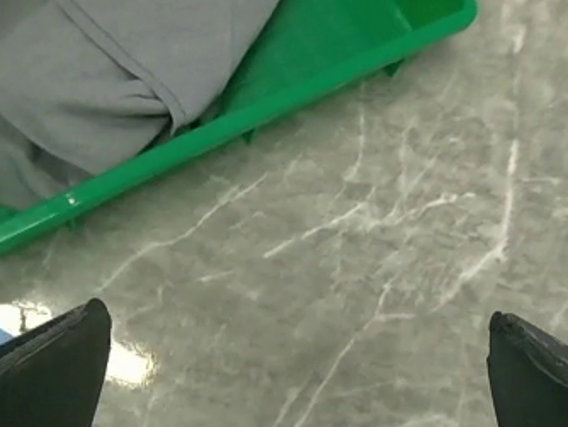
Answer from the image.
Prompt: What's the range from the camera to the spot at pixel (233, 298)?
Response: 41.4 cm

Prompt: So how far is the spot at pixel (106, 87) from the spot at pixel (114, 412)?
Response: 17.9 cm

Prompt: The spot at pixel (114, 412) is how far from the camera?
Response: 37.5 cm

